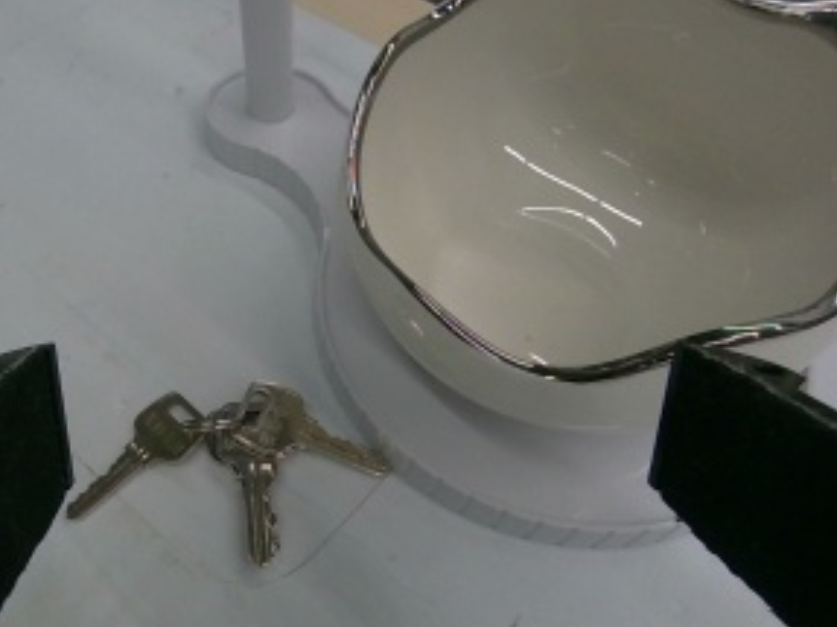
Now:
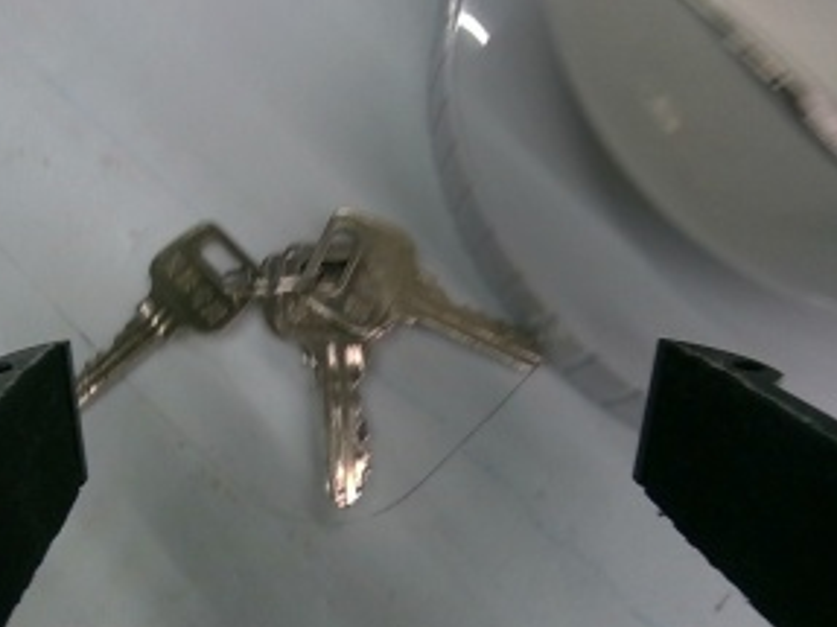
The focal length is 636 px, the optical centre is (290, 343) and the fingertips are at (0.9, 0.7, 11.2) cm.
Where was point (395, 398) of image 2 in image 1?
[295, 499]
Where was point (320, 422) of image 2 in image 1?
[245, 514]
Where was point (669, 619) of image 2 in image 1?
out of view
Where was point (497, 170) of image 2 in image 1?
[351, 354]
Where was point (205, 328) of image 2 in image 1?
[171, 457]
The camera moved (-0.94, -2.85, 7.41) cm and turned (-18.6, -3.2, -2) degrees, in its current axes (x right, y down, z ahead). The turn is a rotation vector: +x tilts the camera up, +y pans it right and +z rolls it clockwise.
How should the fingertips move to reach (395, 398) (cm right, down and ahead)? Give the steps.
Match in image 1: (295, 499)
Lens distortion: small
Corrected for the turn = (295, 499) rotated by (18.6, 3.2, 2) degrees = (329, 290)
Parallax in y = 290 - 398 = -108 px
Pixels from centre = 290 - 343 = -53 px
Depth = (focal length * move down - pixels from centre * move ahead) / parallax = (636 * (-2.85) - (-53) * 7.41) / (-108) = (-1812.6 - (-392.73)) / (-108) = -1419.87 / (-108) = 13.1 cm
Right of the camera = (x - centre x) * depth / focal length = (395 - 290) * 13.1 / 636 = 2.2 cm
Down from the camera = (y - centre y) * depth / focal length = (398 - 343) * 13.1 / 636 = 1.1 cm
Offset = (right, down, depth) - fingertips = (2.2, 1.1, 13.1) - (0.9, 0.7, 11.2) = (1.3, 0.4, 1.9) cm
Between the fingers? no
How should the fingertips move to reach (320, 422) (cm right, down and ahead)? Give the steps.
Match in image 1: (245, 514)
Lens distortion: small
Corrected for the turn = (245, 514) rotated by (18.6, 3.2, 2) degrees = (280, 302)
Parallax in y = 302 - 422 = -120 px
Pixels from centre = 302 - 343 = -41 px
Depth = (focal length * move down - pixels from centre * move ahead) / parallax = (636 * (-2.85) - (-41) * 7.41) / (-120) = (-1812.6 - (-303.81)) / (-120) = -1508.79 / (-120) = 12.6 cm
Right of the camera = (x - centre x) * depth / focal length = (320 - 290) * 12.6 / 636 = 0.6 cm
Down from the camera = (y - centre y) * depth / focal length = (422 - 343) * 12.6 / 636 = 1.6 cm
Offset = (right, down, depth) - fingertips = (0.6, 1.6, 12.6) - (0.9, 0.7, 11.2) = (-0.3, 0.9, 1.4) cm
Between the fingers? maybe
